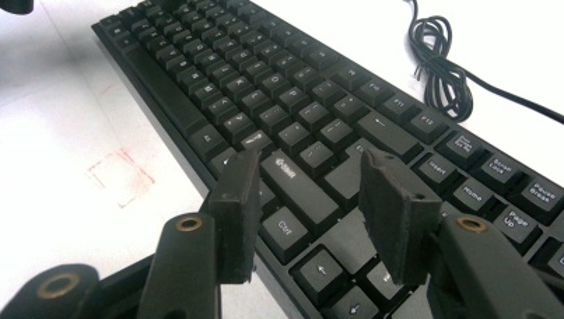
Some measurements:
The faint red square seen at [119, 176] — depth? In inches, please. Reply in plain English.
From the viewpoint of this photo, the faint red square seen at [119, 176] is 7.4 in away.
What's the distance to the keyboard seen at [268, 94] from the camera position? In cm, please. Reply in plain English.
From where the picture was taken, the keyboard seen at [268, 94] is about 19.5 cm away.
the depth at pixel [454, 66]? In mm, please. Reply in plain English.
The distance between the lens and pixel [454, 66] is 198 mm.
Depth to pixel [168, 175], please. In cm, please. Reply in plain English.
From where the picture was taken, pixel [168, 175] is about 18.6 cm away.
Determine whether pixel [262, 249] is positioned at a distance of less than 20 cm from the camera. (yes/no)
yes
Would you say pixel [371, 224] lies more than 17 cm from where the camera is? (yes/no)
no
